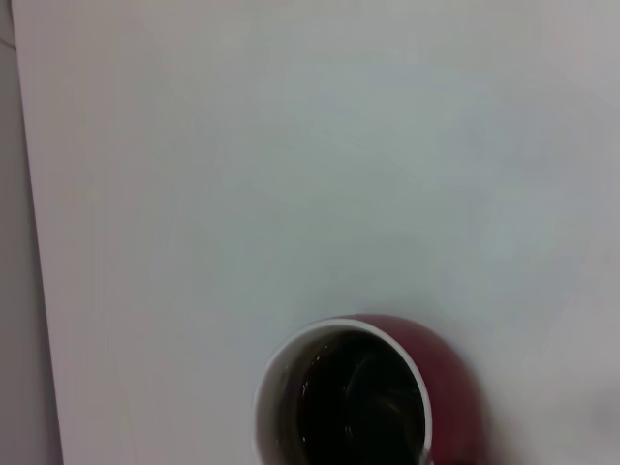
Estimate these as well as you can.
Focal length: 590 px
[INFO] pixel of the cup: (455, 387)
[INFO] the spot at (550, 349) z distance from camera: 280 millimeters
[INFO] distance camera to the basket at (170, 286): not in frame
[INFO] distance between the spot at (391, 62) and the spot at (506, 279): 144 millimeters
